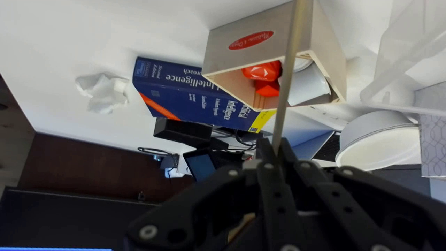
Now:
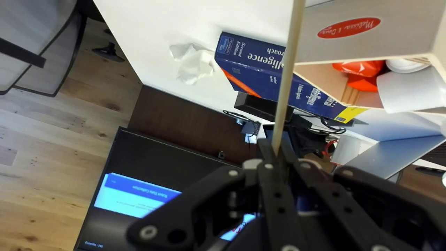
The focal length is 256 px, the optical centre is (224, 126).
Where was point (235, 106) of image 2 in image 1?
[155, 135]
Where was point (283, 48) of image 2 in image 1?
[199, 68]
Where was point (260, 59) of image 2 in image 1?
[178, 79]
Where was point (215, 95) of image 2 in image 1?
[129, 131]
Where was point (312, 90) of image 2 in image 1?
[228, 103]
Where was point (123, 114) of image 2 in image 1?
[10, 171]
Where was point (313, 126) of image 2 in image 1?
[230, 146]
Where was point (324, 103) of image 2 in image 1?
[239, 115]
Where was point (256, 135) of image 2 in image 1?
[176, 167]
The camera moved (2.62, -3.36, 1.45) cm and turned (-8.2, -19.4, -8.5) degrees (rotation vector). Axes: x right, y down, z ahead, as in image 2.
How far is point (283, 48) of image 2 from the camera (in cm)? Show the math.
In image 1: (199, 68)
Lens distortion: small
Without the rotation = (199, 68) rotated by (8.2, 19.4, 8.5) degrees = (300, 29)
Shift in y = 29 - 48 = -19 px
Pixels from centre = 29 - 126 = -97 px
Depth = (focal length * move down - pixels from centre * move ahead) / shift = (256 * (-3.36) - (-97) * 1.45) / (-19) = (-860.16 - (-140.65)) / (-19) = -719.51 / (-19) = 37.9 cm
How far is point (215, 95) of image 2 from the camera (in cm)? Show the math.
In image 1: (129, 131)
Lens distortion: small
Without the rotation = (129, 131) rotated by (8.2, 19.4, 8.5) degrees = (222, 88)
Shift in x = 222 - 215 = 7 px, too small to triangulate
Depth ≈ 106.7 cm
